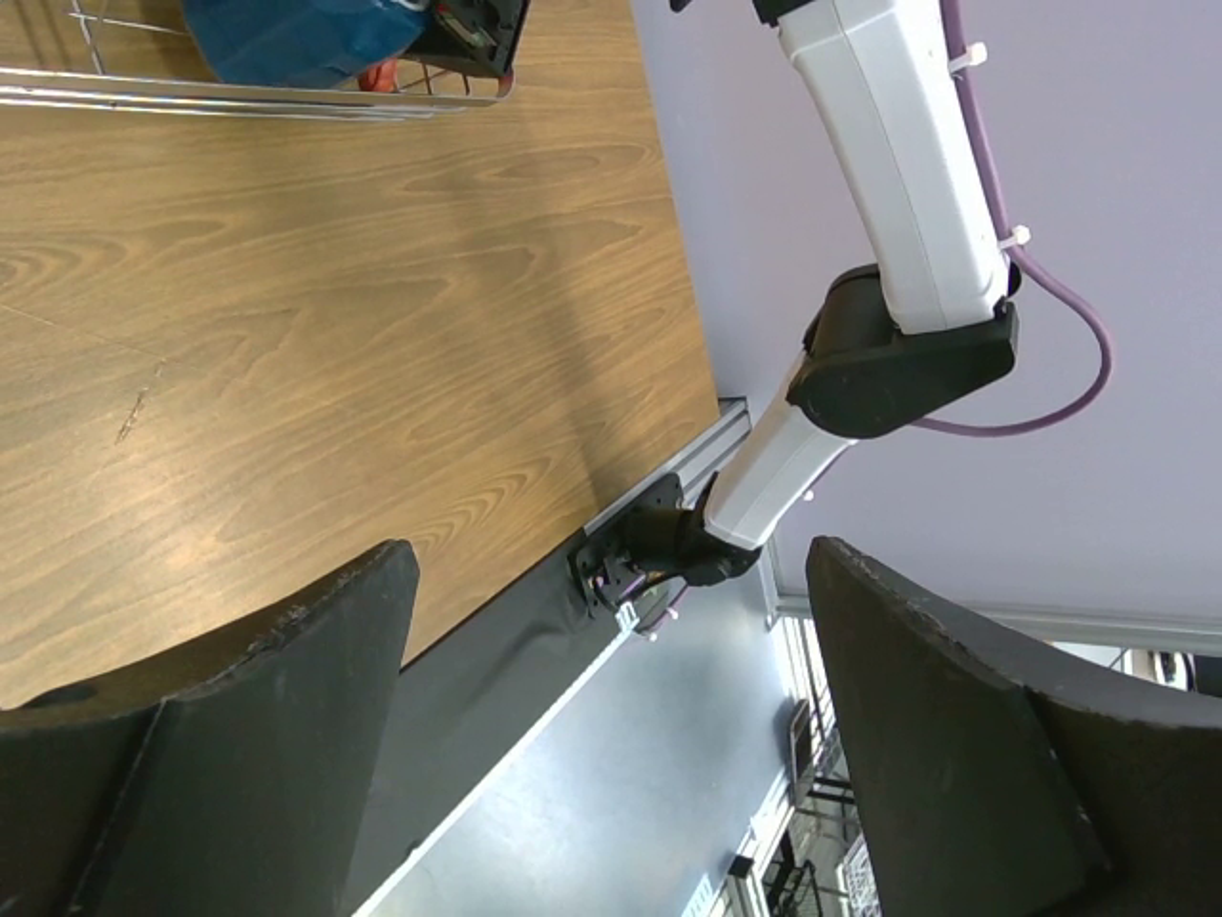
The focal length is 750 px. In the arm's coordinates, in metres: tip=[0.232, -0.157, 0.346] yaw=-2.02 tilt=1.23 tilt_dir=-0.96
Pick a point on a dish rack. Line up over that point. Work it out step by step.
Dish rack: pixel (117, 56)
Going straight down, the gripper lands at: (33, 542)
Error right in the picture ≈ 0.022 m
Error up in the picture ≈ 0.255 m
Picture right, in the arm's axes = (cos(yaw), sin(yaw)) = (cos(-2.02), sin(-2.02)) = (-0.434, -0.901)
Picture up, in the arm's axes = (-sin(yaw), cos(yaw)) = (0.901, -0.434)
Move = error right * picture right + error up * picture up = 0.022 * (-0.434, -0.901) + 0.255 * (0.901, -0.434) = (0.220, -0.130) m
New position = tip + move = (0.232, -0.157) + (0.220, -0.130) = (0.452, -0.287) m
Length of the move = sqrt(0.220^2 + (-0.130)^2) = 0.256 m
Lined up to begin with (within 0.02 m)? 0.256 >= 0.02, so no
